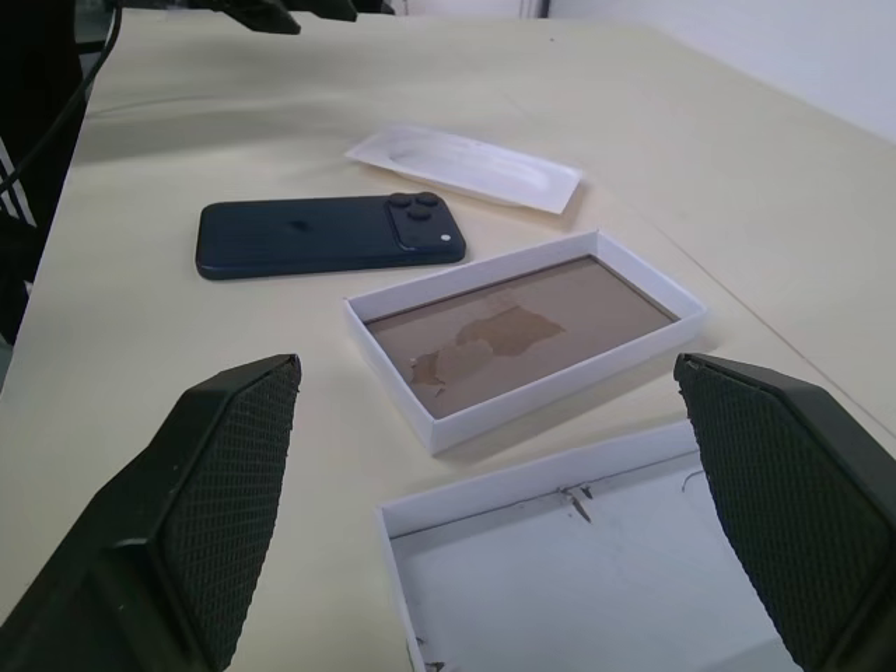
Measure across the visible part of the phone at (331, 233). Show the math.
True size: about 15.7 cm
Edges: (197, 242), (457, 225)
Size in the image = sqrt((457 - 197)^2 + (242 - 225)^2) = 261 px
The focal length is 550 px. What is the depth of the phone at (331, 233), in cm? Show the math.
Depth = focal length * true size / size in the image = 550 * 15.7 / 261 = 33.1 cm
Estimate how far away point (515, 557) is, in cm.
19.4
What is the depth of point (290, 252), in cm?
31.9
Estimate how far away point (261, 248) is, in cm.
31.9
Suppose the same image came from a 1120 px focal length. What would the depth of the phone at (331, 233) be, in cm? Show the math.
Depth = focal length * true size / size in the image = 1120 * 15.7 / 261 = 67.4 cm
